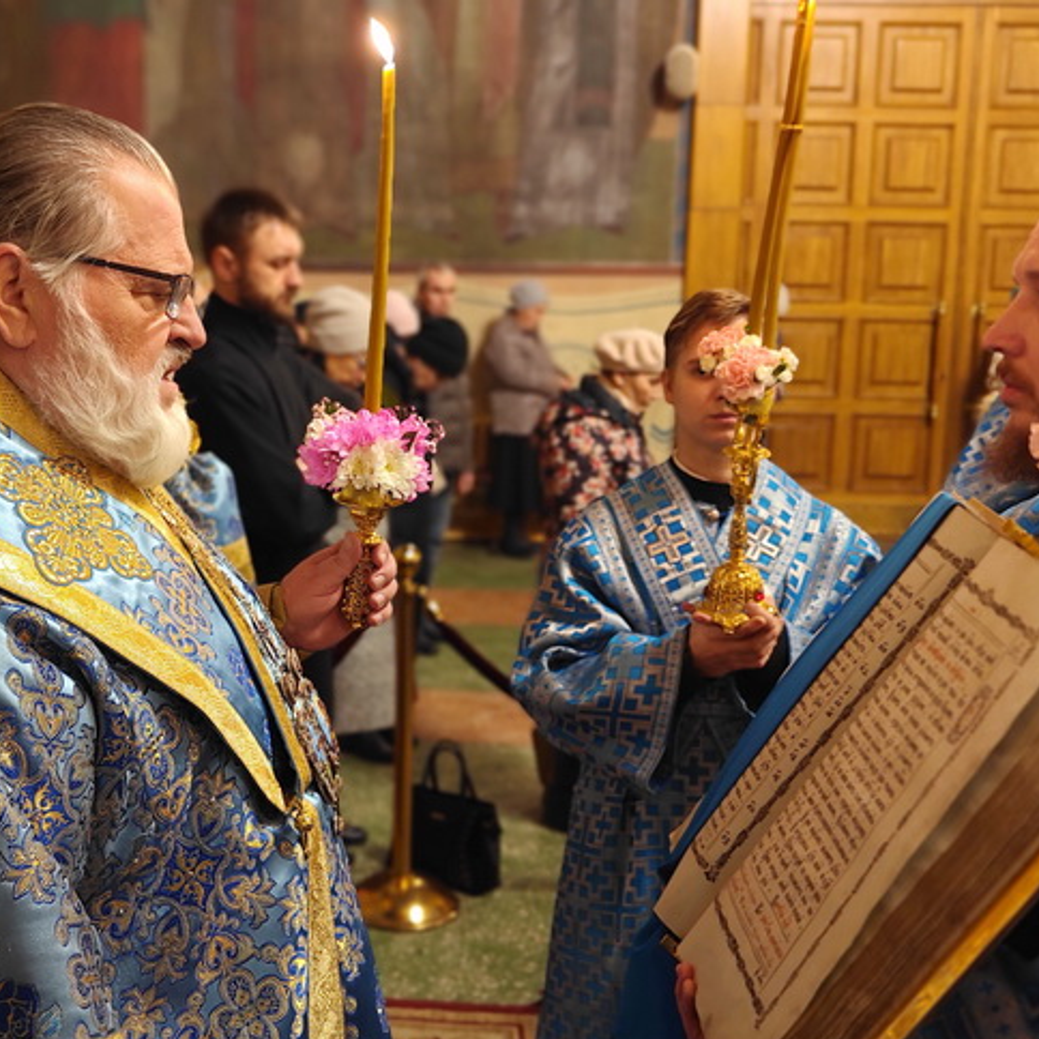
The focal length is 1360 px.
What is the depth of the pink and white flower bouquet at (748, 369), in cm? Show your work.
Endpoints: (703, 338), (792, 380)
True span ≈ 11.2 cm
Span in pixels = √((792 − 703)² + (380 − 338)²) = 98 px
Distance from the camera = focal length × true span / span in pixels = 1360 × 11.2 / 98 = 155.4 cm
